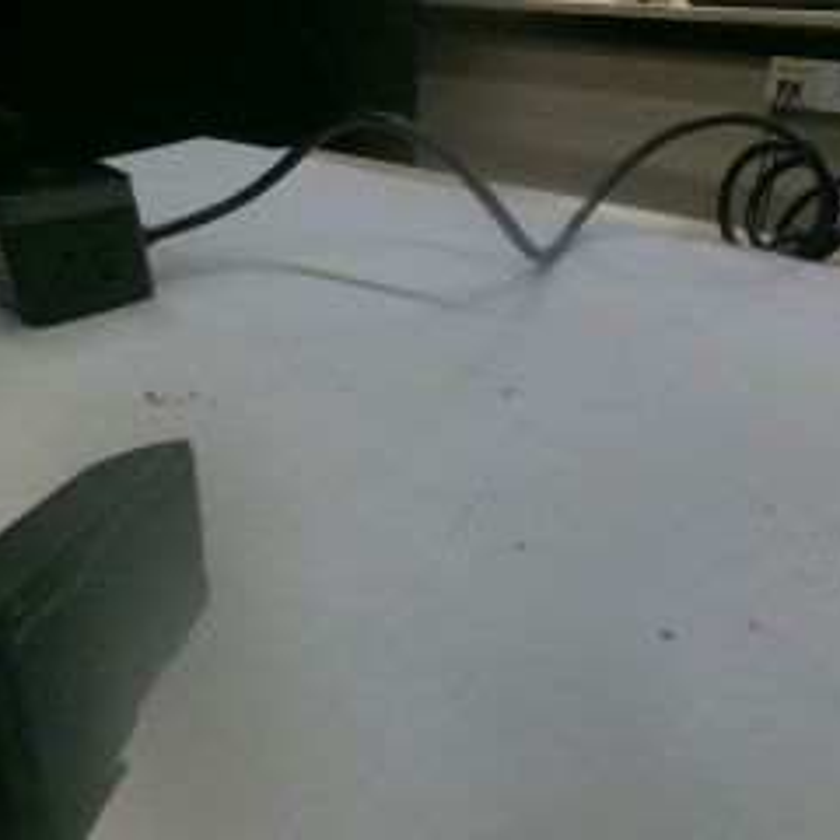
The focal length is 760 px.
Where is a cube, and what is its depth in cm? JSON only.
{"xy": [61, 243], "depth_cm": 31.8}
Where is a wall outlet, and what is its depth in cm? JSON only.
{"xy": [820, 85], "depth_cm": 127.2}
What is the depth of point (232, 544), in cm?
21.0
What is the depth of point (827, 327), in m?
0.334
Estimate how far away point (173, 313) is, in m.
0.341
